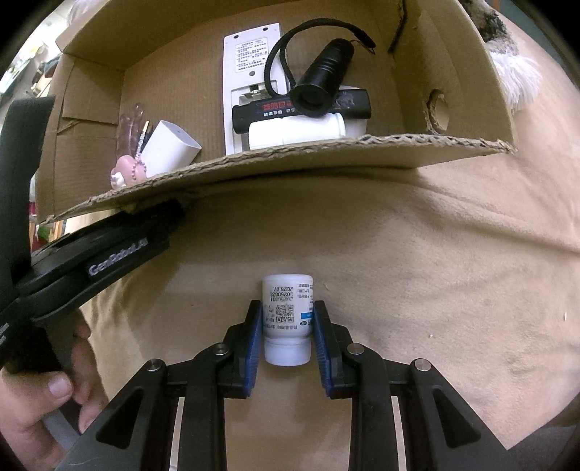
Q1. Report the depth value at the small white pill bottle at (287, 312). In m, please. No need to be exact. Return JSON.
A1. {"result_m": 0.10}

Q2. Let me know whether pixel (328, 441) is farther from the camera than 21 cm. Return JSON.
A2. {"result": false}

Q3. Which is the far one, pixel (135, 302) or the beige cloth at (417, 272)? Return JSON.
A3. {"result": "pixel (135, 302)"}

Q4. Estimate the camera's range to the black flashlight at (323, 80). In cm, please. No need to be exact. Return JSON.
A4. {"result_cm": 8}

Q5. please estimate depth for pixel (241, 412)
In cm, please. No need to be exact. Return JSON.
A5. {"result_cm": 12}

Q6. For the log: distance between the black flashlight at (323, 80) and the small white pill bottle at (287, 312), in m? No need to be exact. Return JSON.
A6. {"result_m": 0.11}

